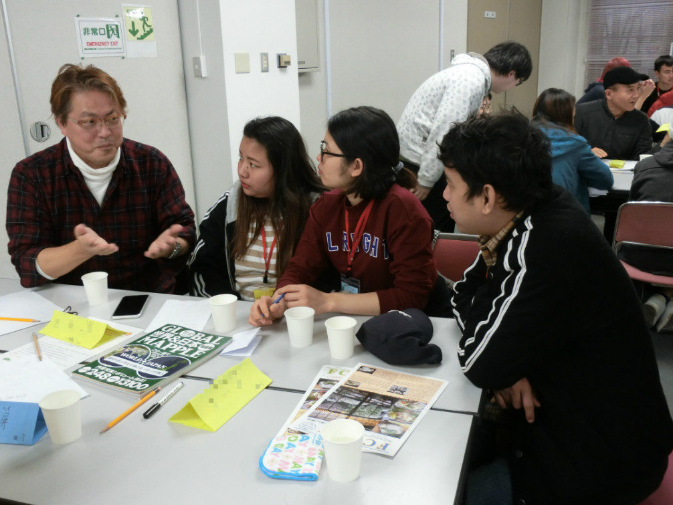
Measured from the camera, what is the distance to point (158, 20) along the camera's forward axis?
341 cm

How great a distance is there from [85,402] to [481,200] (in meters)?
0.99

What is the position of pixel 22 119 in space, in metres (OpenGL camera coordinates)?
(-1.55, 0.66, -2.84)

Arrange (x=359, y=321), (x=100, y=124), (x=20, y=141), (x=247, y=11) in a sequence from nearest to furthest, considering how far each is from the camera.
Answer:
(x=359, y=321), (x=100, y=124), (x=20, y=141), (x=247, y=11)

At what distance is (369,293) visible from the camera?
67.4 inches

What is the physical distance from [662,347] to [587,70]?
5.48m

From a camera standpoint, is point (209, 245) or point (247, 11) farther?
point (247, 11)

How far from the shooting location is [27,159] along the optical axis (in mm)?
2028

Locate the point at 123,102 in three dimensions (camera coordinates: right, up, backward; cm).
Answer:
(-78, 55, -210)

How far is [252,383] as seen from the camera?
50.6 inches

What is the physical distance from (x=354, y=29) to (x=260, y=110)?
59.6 inches

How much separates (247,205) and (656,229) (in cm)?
195

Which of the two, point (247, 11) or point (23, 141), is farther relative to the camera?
point (247, 11)

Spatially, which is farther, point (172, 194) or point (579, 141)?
point (579, 141)

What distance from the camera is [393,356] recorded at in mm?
1356

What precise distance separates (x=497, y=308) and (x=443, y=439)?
33cm

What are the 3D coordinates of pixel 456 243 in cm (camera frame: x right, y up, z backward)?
(44, 3, -211)

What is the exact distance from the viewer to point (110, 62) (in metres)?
3.22

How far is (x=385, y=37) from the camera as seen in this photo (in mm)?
5081

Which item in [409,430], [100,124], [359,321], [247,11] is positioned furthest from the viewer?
[247,11]

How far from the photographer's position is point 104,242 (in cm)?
177

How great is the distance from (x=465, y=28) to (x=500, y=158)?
17.3 feet

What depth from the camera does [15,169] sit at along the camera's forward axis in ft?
6.54
